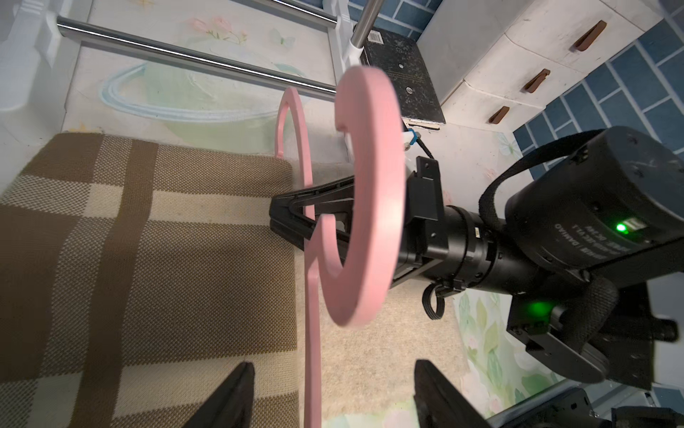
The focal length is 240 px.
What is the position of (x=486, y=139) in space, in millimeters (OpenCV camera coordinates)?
(352, -193, 552)

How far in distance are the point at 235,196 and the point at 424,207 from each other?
7.60 inches

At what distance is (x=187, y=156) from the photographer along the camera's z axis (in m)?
0.251

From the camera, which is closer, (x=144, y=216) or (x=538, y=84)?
(x=144, y=216)

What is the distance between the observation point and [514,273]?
0.170 meters

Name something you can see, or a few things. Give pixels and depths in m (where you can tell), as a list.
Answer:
- hanger [373,207]
- scarf [147,260]: 0.206 m

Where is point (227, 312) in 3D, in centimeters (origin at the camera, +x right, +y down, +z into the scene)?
(-9.5, 6.9, 21.3)

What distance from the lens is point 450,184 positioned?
0.453 m

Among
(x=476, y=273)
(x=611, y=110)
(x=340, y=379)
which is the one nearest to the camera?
(x=476, y=273)

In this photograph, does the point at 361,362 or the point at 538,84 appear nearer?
the point at 361,362

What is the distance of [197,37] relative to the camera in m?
0.345

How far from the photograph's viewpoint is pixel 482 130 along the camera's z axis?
559 millimetres

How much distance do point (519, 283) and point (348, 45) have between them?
402 millimetres

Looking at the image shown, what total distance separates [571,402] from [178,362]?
0.529 m

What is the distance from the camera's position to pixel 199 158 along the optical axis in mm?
254

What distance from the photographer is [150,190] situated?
8.91 inches

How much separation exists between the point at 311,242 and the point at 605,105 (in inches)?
28.95

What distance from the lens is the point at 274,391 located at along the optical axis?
20.8 centimetres
